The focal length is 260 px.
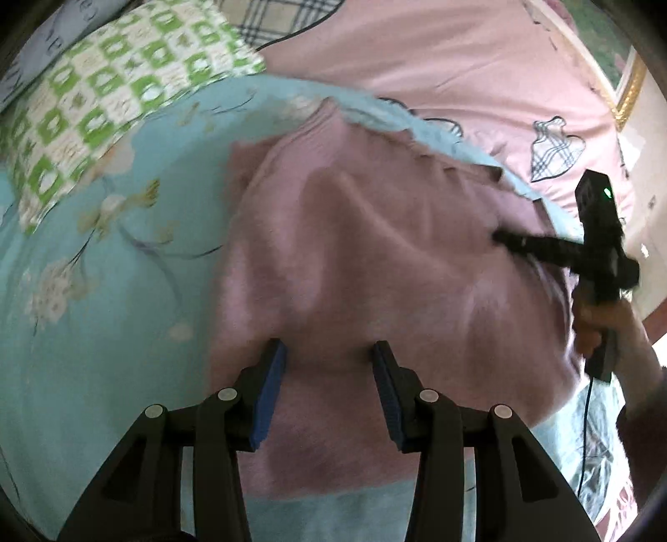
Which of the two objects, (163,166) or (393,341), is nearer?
(393,341)

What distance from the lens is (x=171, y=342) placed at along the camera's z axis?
11.5cm

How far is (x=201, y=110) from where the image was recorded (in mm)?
204

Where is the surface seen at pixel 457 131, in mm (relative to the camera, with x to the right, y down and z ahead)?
(223, -257, 352)

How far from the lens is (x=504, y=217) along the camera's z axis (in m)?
0.241

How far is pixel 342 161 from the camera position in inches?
7.72

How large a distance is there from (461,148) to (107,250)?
0.444m

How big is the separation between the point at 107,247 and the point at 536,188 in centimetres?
71.2

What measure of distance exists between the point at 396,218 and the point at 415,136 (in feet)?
0.653

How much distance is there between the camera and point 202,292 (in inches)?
5.34

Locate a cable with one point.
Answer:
(585,419)

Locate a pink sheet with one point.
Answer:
[417, 54]

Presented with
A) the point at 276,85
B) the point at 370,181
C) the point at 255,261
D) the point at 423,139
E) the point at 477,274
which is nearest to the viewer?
the point at 255,261

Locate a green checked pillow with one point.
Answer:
(104, 96)

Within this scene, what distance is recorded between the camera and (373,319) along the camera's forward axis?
13.4 cm

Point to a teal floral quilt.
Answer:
(104, 292)

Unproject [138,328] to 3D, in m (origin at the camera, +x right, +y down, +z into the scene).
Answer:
(-0.104, 0.026, 0.111)

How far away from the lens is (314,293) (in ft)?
0.437

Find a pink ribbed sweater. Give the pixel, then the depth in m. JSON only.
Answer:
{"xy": [375, 250], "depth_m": 0.152}

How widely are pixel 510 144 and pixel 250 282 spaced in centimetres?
52.3

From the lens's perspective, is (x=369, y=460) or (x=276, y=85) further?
(x=276, y=85)

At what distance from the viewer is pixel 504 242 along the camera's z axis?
0.211 meters
